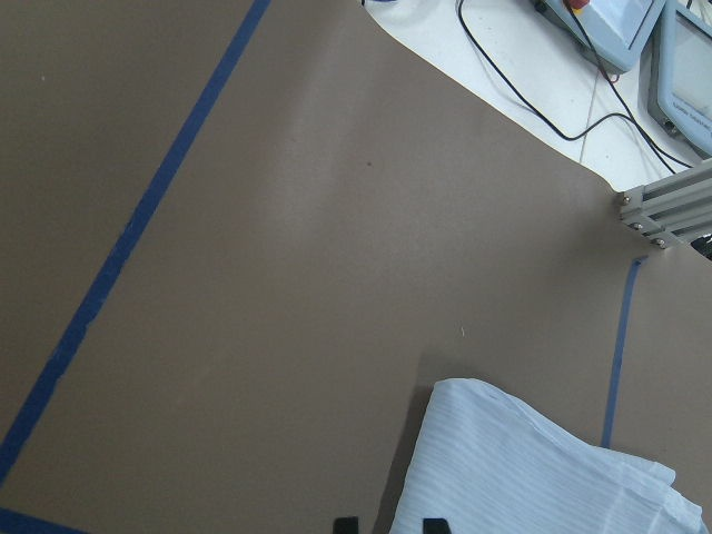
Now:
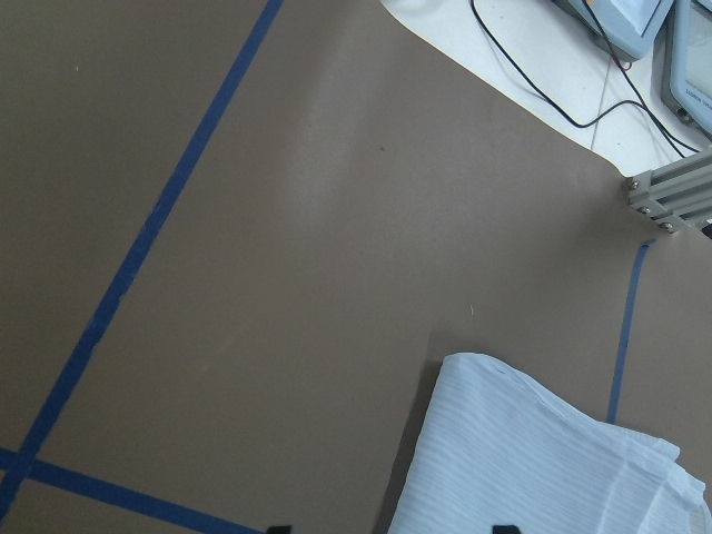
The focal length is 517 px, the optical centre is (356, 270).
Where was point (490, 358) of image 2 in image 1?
[482, 383]
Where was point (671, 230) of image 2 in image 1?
[663, 246]
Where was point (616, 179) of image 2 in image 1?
[608, 194]
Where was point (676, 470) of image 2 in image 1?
[672, 494]
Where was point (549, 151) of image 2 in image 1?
[540, 166]
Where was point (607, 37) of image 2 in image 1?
[596, 49]
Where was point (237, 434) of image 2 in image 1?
[214, 471]
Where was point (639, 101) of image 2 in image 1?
[626, 114]
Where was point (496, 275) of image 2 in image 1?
[488, 295]
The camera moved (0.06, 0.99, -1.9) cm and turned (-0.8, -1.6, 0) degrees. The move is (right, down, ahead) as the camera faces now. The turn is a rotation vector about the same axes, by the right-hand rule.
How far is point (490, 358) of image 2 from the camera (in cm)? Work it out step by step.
Match in image 1: (482, 383)
Lens distortion: small
Without the rotation = (482, 383) rotated by (0.8, 1.6, 0) degrees = (497, 376)
Parallax in y = 376 - 358 = 18 px
Pixels from centre = 376 - 270 = 106 px
Depth = (focal length * move down - pixels from centre * move ahead) / parallax = (517 * 0.99 - 106 * (-1.9)) / 18 = (511.83 - (-201.4)) / 18 = 713.23 / 18 = 39.6 cm
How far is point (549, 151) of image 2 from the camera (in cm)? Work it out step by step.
Match in image 1: (540, 166)
Lens distortion: small
Without the rotation = (540, 166) rotated by (0.8, 1.6, 0) degrees = (557, 157)
Parallax in x = 557 - 549 = 8 px, too small to triangulate
Estimated depth ≈ 47.8 cm
